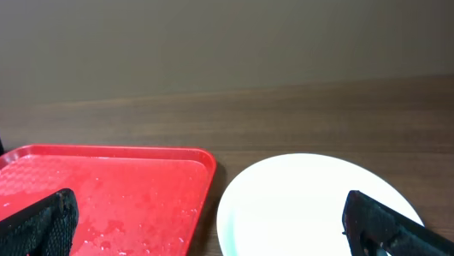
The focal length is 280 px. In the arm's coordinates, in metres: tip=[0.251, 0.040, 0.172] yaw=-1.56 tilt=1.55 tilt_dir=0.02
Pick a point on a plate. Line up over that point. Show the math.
Plate: at (284, 199)
Spot straight below the gripper: below the picture
Offset right in the picture ≈ 0.057 m
Offset up in the picture ≈ 0.167 m
Picture right, in the arm's axes = (cos(yaw), sin(yaw)) = (cos(-1.56), sin(-1.56)) = (0.011, -1.000)
Picture up, in the arm's axes = (-sin(yaw), cos(yaw)) = (1.000, 0.011)
Move = offset right · picture right + offset up · picture up = 0.057 · (0.011, -1.000) + 0.167 · (1.000, 0.011) = (0.168, -0.055) m
Goal = tip + move = (0.251, 0.040) + (0.168, -0.055) = (0.419, -0.015) m
Distance to move = √(0.168² + (-0.055)²) = 0.177 m
Lined up to begin with (within 0.02 m)? 0.177 ≥ 0.02, so no
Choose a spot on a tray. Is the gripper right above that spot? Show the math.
Tray: at (139, 187)
Spot straight below the gripper: below the picture
Offset right in the picture ≈ -0.130 m
Offset up in the picture ≈ 0.223 m
Picture right, in the arm's axes = (cos(yaw), sin(yaw)) = (cos(-1.56), sin(-1.56)) = (0.011, -1.000)
Picture up, in the arm's axes = (-sin(yaw), cos(yaw)) = (1.000, 0.011)
Move = offset right · picture right + offset up · picture up = -0.130 · (0.011, -1.000) + 0.223 · (1.000, 0.011) = (0.222, 0.132) m
Goal = tip + move = (0.251, 0.040) + (0.222, 0.132) = (0.473, 0.172) m
Distance to move = √(0.222² + 0.132²) = 0.258 m
Lined up (within 0.02 m)? 0.258 ≥ 0.02, so no
